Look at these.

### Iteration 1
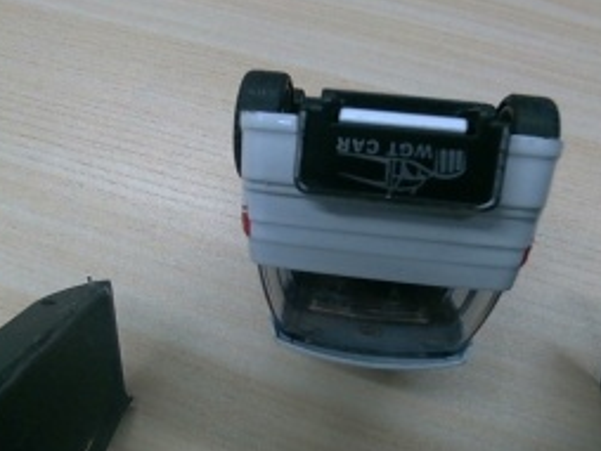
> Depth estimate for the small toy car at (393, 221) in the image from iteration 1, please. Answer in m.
0.06m, roughly.

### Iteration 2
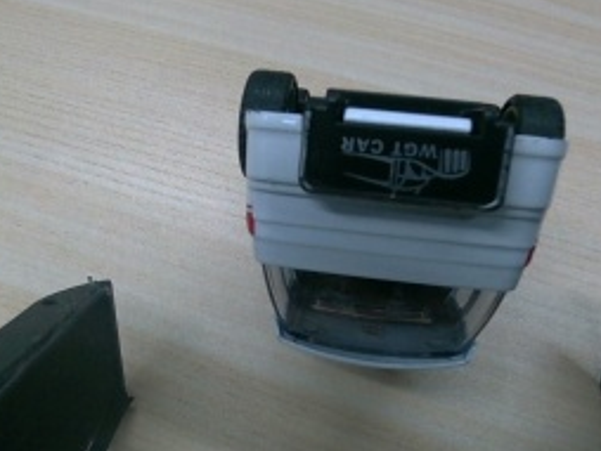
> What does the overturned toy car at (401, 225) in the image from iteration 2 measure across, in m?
I'd put it at 0.03m.
